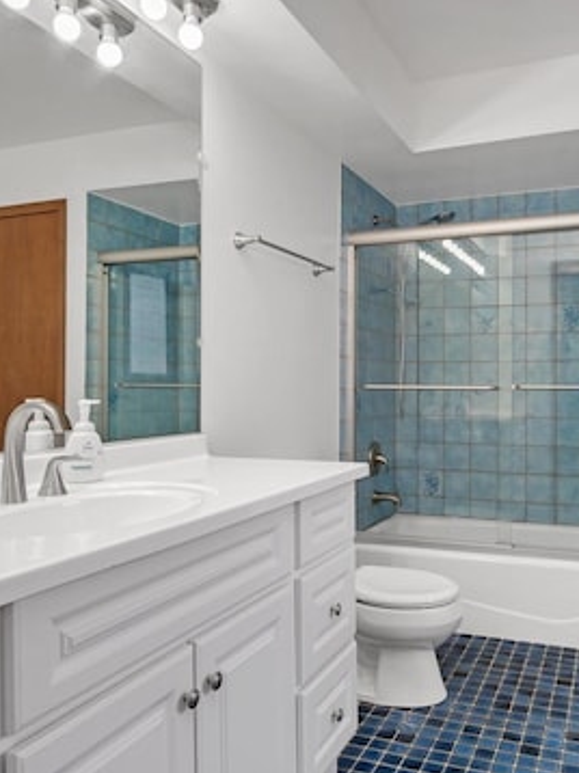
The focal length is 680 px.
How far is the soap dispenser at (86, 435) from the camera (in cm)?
154.9
